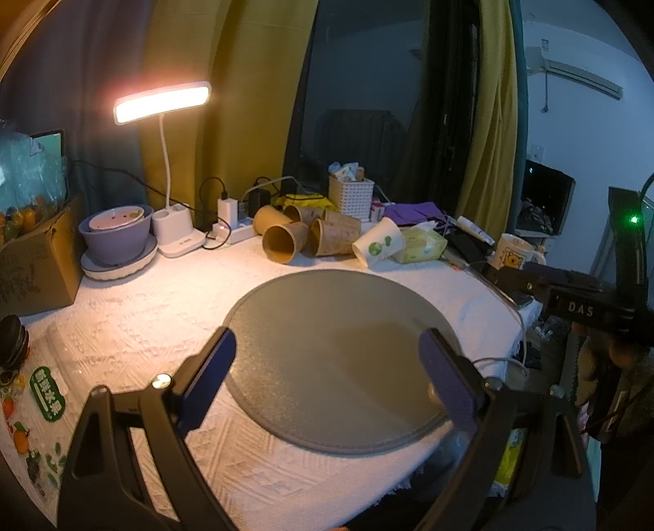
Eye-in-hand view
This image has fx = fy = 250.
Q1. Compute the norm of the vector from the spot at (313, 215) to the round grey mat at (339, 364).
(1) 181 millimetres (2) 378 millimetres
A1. 2

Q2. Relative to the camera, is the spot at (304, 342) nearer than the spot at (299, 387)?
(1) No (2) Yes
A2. 1

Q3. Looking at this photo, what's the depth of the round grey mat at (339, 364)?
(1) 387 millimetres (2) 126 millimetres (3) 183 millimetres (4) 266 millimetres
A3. 4

